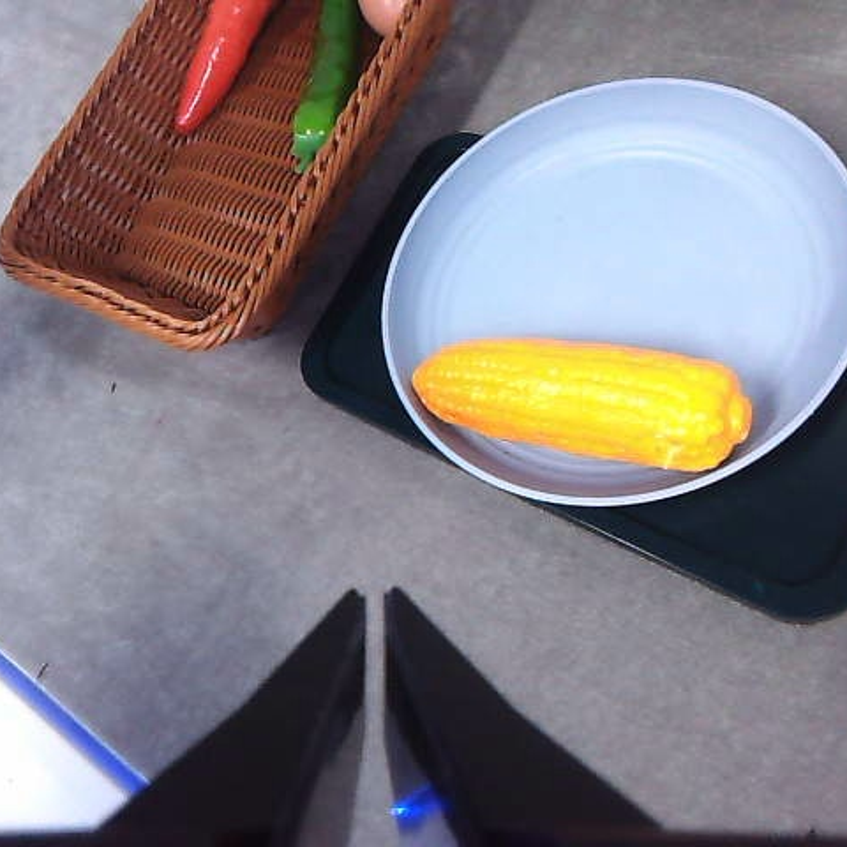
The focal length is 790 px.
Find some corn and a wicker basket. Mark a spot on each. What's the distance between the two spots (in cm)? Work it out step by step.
Corn: at (606, 401), depth ≈ 29.7 cm
Wicker basket: at (177, 237), depth ≈ 46.7 cm
Gap in the image plane ≈ 22.5 cm
Depth gap = 46.7 − 29.7 = 17.0 cm
Distance = √(gap in the image plane² + depth gap²) = √(22.5² + 17.0²) = 28.2 cm
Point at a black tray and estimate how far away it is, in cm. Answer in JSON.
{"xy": [789, 537], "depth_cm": 29.5}
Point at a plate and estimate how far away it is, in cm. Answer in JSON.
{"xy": [648, 212], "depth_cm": 36.2}
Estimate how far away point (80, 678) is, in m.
0.40
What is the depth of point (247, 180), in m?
0.46
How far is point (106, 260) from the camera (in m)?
0.48
